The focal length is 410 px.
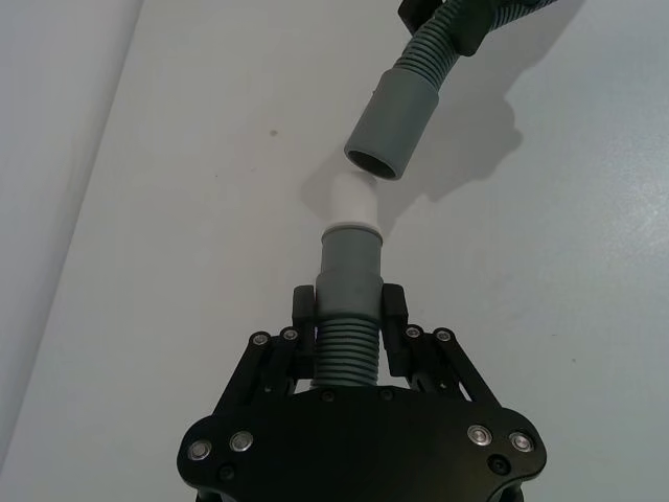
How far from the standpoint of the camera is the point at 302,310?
145mm

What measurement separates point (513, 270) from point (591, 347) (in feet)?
0.158

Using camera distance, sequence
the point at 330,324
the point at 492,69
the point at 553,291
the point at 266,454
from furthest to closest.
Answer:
the point at 492,69
the point at 553,291
the point at 330,324
the point at 266,454

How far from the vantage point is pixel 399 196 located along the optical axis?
24.6 cm

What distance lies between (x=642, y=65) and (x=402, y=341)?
243 millimetres

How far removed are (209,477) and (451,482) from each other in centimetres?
4.9

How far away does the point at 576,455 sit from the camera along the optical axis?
0.160m

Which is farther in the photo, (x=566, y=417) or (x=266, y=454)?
(x=566, y=417)

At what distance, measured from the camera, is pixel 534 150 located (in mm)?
239

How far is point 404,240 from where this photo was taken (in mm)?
231

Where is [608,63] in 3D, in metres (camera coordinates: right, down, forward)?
(0.171, -0.114, 0.256)

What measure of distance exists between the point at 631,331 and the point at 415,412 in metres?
0.136

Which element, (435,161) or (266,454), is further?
(435,161)

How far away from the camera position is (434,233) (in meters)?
0.228

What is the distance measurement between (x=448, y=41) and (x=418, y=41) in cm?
1.2

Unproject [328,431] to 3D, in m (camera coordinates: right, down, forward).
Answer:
(-0.002, 0.043, 0.095)

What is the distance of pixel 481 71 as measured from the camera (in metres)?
0.278

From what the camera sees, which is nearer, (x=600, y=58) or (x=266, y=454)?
(x=266, y=454)

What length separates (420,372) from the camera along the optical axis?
12.9cm

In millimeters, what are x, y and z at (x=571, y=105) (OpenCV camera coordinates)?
(143, -85, 248)

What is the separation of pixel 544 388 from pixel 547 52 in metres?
0.219

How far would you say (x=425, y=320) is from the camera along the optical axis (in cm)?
20.3

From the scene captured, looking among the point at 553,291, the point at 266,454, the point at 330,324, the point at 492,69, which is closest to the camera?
the point at 266,454
